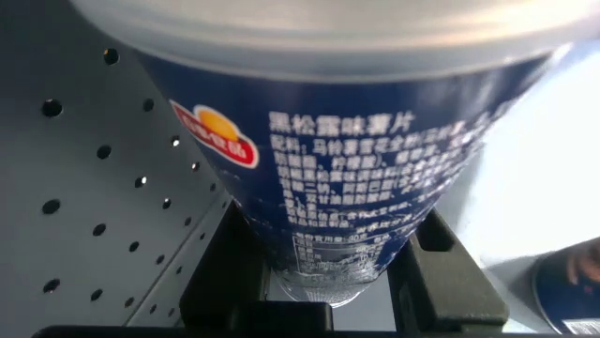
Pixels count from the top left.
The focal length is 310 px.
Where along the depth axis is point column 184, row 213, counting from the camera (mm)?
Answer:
160
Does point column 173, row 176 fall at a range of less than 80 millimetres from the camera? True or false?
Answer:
False
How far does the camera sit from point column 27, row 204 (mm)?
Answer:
90
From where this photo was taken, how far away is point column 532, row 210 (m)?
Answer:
0.237
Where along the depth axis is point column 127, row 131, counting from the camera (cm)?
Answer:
11.1
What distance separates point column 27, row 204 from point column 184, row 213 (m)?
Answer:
0.074
